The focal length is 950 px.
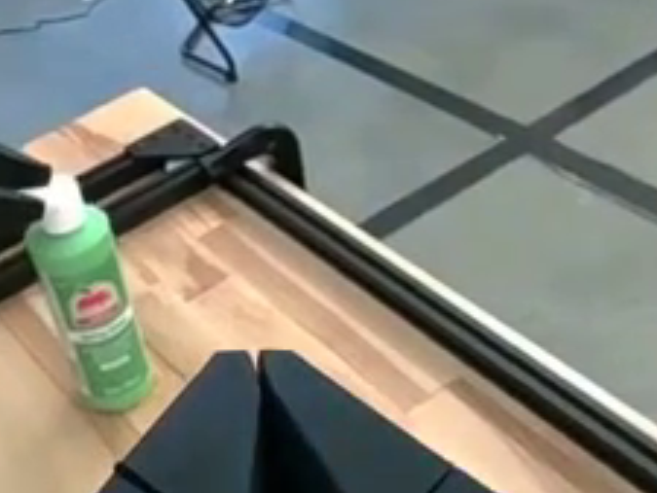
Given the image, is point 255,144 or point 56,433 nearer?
point 56,433

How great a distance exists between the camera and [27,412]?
0.604 m

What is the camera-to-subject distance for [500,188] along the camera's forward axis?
2146 mm

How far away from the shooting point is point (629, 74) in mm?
2428

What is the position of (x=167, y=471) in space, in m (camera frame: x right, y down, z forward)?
(-0.013, 0.018, 0.074)

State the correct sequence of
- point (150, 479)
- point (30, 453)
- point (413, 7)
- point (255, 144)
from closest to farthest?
1. point (150, 479)
2. point (30, 453)
3. point (255, 144)
4. point (413, 7)

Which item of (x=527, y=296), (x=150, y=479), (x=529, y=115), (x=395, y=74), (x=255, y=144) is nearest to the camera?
(x=150, y=479)

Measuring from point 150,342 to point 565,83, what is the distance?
6.478 ft

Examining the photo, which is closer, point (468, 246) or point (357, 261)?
point (357, 261)

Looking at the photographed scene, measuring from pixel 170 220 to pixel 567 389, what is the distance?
0.332 meters

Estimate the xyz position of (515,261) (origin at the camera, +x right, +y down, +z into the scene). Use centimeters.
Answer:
(36.0, 2.8, 196.0)

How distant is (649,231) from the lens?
6.533 ft

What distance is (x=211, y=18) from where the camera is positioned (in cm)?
267.4

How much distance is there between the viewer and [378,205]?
7.007 ft

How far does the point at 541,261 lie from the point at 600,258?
0.354 feet

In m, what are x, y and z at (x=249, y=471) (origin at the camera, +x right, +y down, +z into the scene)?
(-0.006, 0.018, 0.076)

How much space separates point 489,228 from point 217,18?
3.684 feet

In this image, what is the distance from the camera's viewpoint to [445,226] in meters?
2.060

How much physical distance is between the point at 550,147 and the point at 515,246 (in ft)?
1.167

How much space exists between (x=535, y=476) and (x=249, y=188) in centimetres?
32.8

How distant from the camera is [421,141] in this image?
2307mm

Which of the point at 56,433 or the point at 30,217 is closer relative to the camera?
the point at 30,217

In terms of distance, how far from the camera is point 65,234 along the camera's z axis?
514 millimetres
